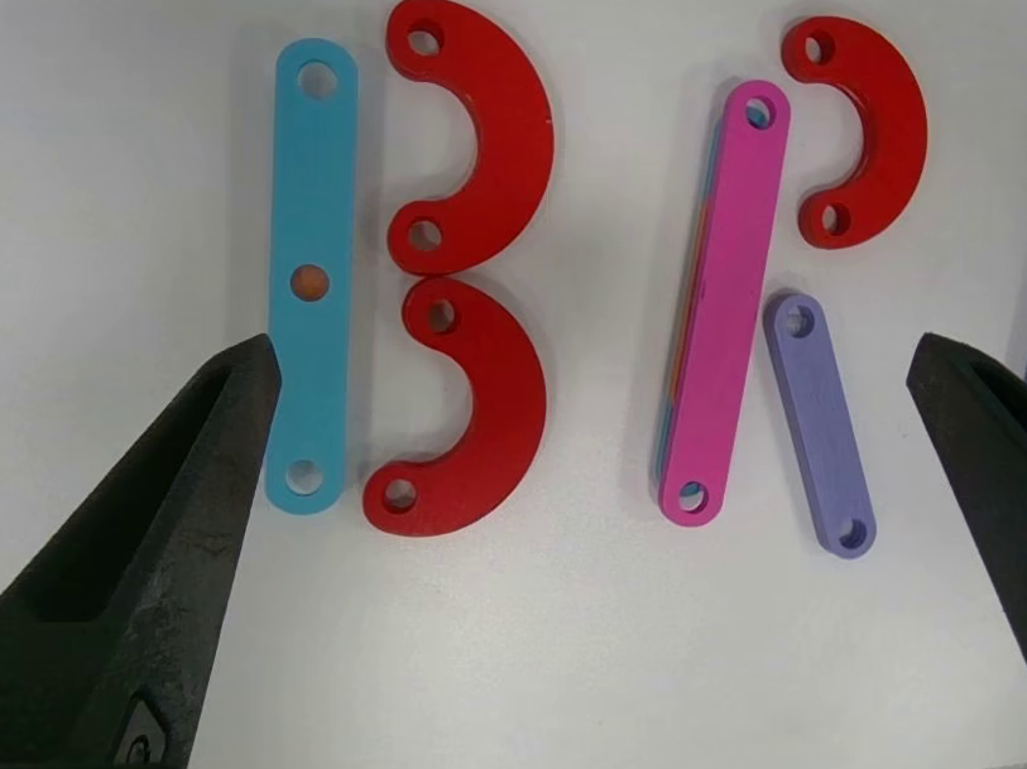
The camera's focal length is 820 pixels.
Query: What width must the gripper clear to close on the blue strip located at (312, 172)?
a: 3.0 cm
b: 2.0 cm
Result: b
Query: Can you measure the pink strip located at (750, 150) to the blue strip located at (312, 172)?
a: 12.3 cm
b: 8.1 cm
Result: a
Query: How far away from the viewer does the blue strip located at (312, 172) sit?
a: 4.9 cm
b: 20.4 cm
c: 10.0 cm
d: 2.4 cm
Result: b
